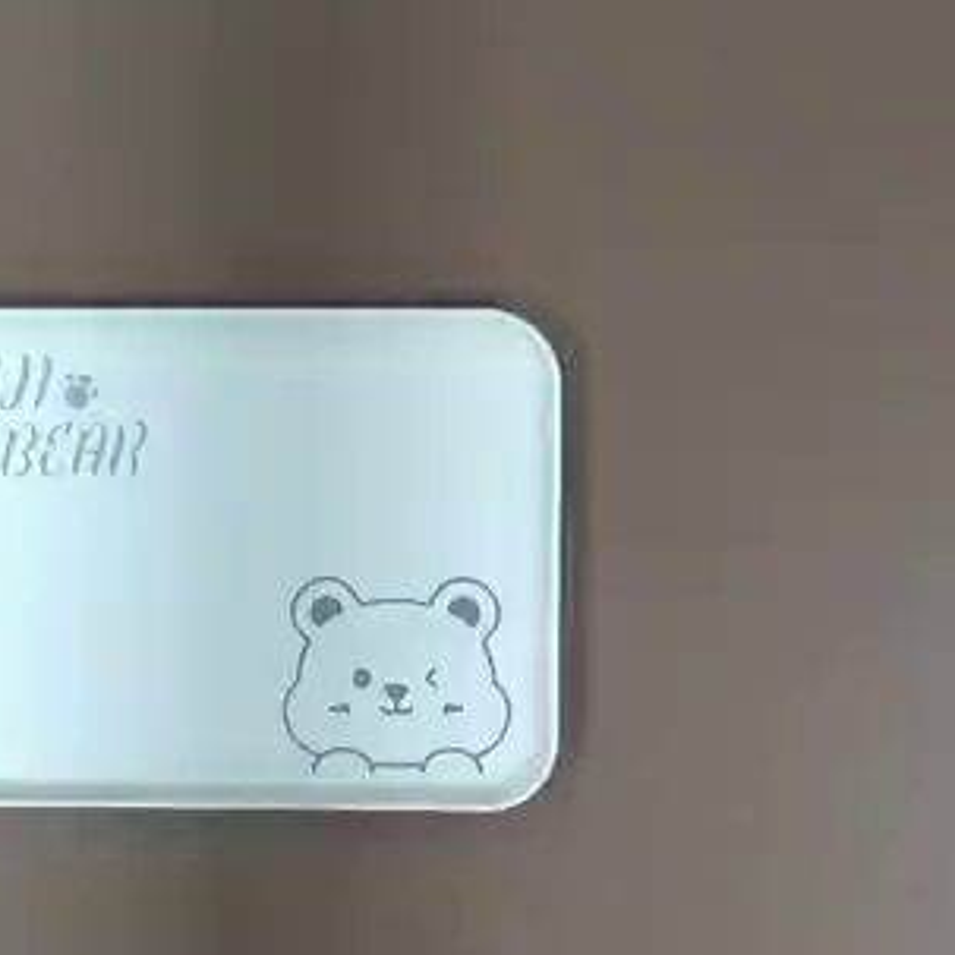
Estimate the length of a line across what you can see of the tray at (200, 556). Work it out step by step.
Physical size ≈ 22.2 cm
Opposite edges: (206, 310), (206, 805)
Size in the image = 805 - 310 = 495 px
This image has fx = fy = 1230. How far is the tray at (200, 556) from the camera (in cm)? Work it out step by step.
Distance = focal length * physical size / size in the image = 1230 * 22.2 / 495 = 55.2 cm
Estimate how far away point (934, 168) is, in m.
0.519
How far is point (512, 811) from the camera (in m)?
0.560
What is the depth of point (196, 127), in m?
0.521
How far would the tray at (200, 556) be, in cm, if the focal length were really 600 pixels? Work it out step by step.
Distance = focal length * physical size / size in the image = 600 * 22.2 / 495 = 26.9 cm
